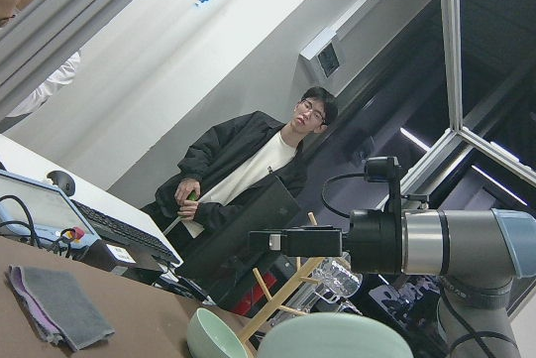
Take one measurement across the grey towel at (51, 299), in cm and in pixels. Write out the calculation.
Physical size ≈ 12.8 cm
Opposite edges: (27, 267), (86, 345)
Size in pixels = √((86 − 27)² + (345 − 267)²) = 98 px
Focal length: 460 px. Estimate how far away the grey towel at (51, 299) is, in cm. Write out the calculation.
Distance from the camera = focal length × physical size ÷ size in pixels = 460 × 12.8 ÷ 98 = 60.1 cm
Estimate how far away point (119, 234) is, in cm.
130.1
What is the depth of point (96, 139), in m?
2.554
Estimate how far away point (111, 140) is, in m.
2.535
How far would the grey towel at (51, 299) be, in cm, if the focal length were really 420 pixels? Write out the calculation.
Distance from the camera = focal length × physical size ÷ size in pixels = 420 × 12.8 ÷ 98 = 54.9 cm
